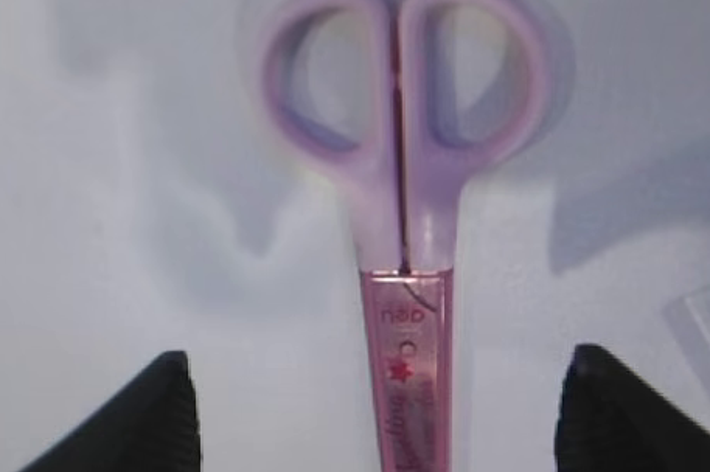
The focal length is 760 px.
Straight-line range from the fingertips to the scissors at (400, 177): 0.04 m.
